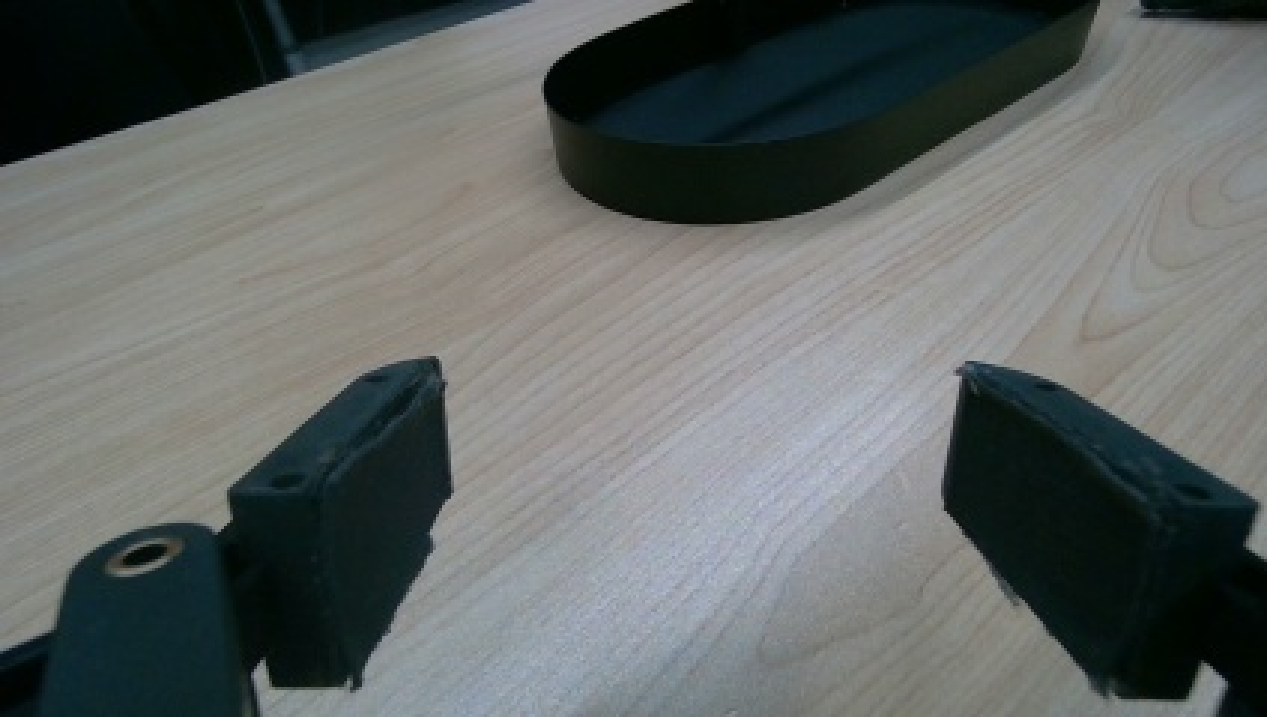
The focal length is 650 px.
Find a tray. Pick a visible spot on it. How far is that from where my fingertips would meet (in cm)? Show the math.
Where the fingertips would meet: at (689, 402), depth ~ 11.4 cm
Tray: at (742, 109), depth ~ 30.7 cm
Ahead = object depth - fingertip depth = 30.7 - 11.4 = 19.3 cm
Right of the fingertips ~ 4.2 cm
Down from the fingertips ~ -12.6 cm
Straight-line distance = sqrt(ahead**2 + right**2 + down**2) = sqrt(19.3**2 + 4.2**2 + (-12.6)**2) = 23.4 cm
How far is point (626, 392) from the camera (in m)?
0.18
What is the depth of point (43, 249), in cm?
27.5
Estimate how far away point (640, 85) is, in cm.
33.2
